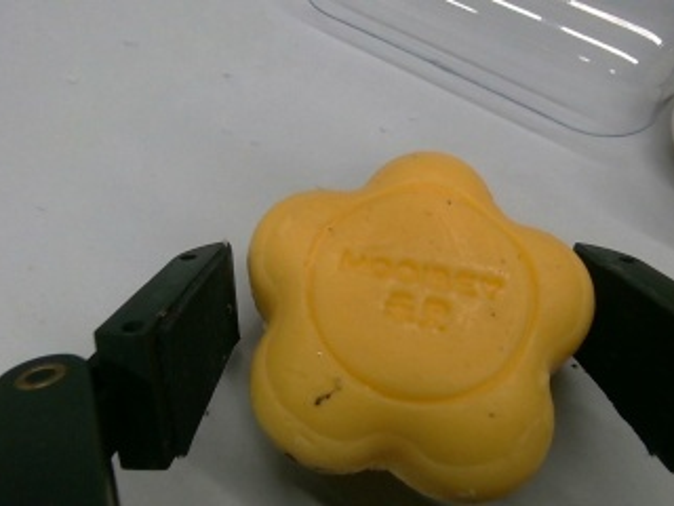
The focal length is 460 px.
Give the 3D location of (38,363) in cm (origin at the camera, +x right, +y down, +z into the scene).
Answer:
(-4.1, 1.5, 6.4)

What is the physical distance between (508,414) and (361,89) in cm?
10.8

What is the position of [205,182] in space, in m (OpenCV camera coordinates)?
(-0.036, -0.019, 0.128)

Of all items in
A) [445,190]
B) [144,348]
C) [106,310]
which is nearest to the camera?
[144,348]

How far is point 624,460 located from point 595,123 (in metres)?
0.09

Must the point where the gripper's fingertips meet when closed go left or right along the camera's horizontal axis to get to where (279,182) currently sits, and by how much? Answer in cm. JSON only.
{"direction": "left", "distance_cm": 3.0}

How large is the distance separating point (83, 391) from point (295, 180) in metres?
0.08

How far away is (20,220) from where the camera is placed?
124 mm

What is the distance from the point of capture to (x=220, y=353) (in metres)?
0.08

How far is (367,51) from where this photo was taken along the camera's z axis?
0.15 meters

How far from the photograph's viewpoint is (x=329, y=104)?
0.14 meters

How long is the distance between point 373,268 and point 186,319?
1.20 inches

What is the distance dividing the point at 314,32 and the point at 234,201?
0.07 m

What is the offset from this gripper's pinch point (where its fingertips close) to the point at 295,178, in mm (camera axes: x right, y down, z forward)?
(-26, -27, 17)

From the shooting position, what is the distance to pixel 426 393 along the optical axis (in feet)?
0.22

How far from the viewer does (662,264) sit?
0.11 meters

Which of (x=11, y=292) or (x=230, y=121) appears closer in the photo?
(x=11, y=292)

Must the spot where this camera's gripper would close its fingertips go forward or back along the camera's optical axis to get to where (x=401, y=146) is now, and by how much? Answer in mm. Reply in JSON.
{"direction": "forward", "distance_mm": 21}

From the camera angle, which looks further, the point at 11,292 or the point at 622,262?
the point at 11,292

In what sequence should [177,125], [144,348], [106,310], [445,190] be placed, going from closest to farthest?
[144,348], [445,190], [106,310], [177,125]

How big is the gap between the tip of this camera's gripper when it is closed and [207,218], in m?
0.05

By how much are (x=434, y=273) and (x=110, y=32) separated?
0.14 m

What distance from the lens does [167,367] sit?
65mm

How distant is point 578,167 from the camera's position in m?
0.13

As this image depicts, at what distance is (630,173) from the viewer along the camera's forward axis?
4.98 inches

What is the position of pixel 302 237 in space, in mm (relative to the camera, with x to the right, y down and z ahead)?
(-6, -3, 82)

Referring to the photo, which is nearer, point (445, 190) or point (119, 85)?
point (445, 190)
